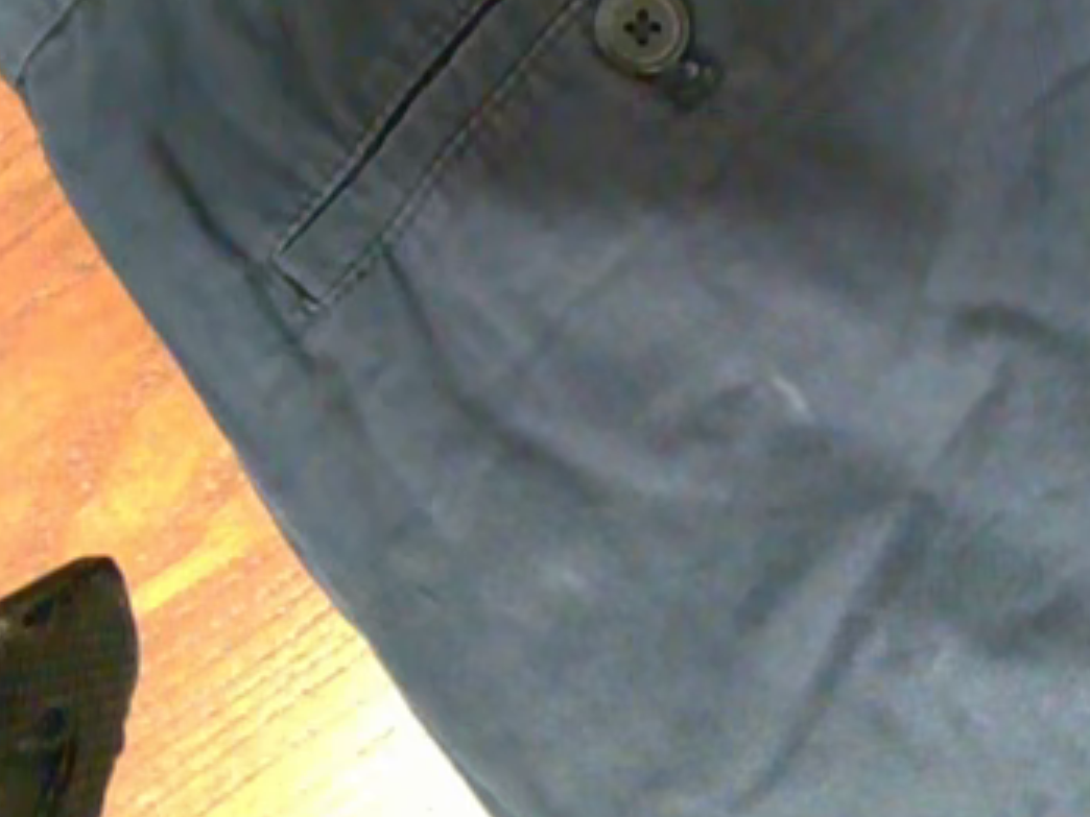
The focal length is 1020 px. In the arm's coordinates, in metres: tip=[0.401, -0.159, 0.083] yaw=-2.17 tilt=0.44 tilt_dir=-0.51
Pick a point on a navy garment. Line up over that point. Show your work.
Navy garment: at (734, 364)
Spot straight below the gripper: (643, 482)
Gap right in the picture ≈ 0.014 m
Gap up in the picture ≈ 0.020 m
Picture right, in the arm's axes = (cos(yaw), sin(yaw)) = (cos(-2.17), sin(-2.17)) = (-0.564, -0.826)
Picture up, in the arm's axes = (-sin(yaw), cos(yaw)) = (0.826, -0.564)
Move = gap right · picture right + gap up · picture up = 0.014 · (-0.564, -0.826) + 0.020 · (0.826, -0.564) = (0.009, -0.023) m
Target = tip + move = (0.401, -0.159) + (0.009, -0.023) = (0.410, -0.182) m
Length of the move = √(0.009² + (-0.023)²) = 0.025 m
Lined up before the move (within 0.02 m)? 0.025 ≥ 0.02, so no
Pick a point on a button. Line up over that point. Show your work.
Button: at (643, 14)
Spot straight below the gripper: (643, 482)
Gap right in the picture ≈ 0.000 m
Gap up in the picture ≈ 0.076 m
Picture right, in the arm's axes = (cos(yaw), sin(yaw)) = (cos(-2.17), sin(-2.17)) = (-0.564, -0.826)
Picture up, in the arm's axes = (-sin(yaw), cos(yaw)) = (0.826, -0.564)
Move = gap right · picture right + gap up · picture up = 0.000 · (-0.564, -0.826) + 0.076 · (0.826, -0.564) = (0.063, -0.043) m
Target = tip + move = (0.401, -0.159) + (0.063, -0.043) = (0.464, -0.202) m
Length of the move = √(0.063² + (-0.043)²) = 0.076 m
Lined up before the move (within 0.02 m)? 0.076 ≥ 0.02, so no
